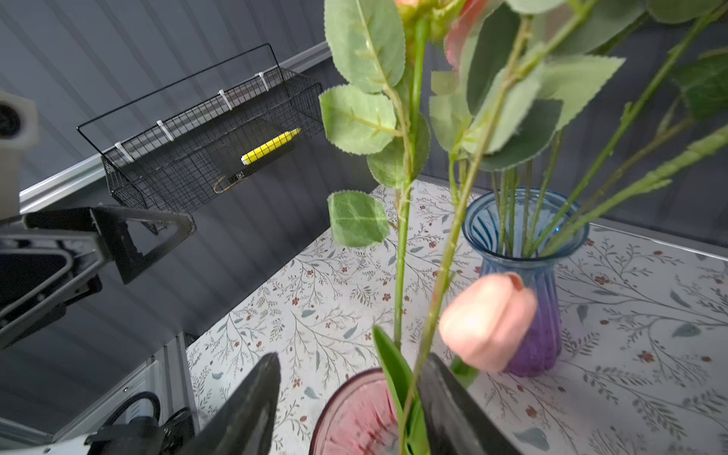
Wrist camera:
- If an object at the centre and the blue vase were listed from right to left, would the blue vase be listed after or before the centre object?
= before
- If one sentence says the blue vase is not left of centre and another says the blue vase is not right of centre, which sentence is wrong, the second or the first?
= the second
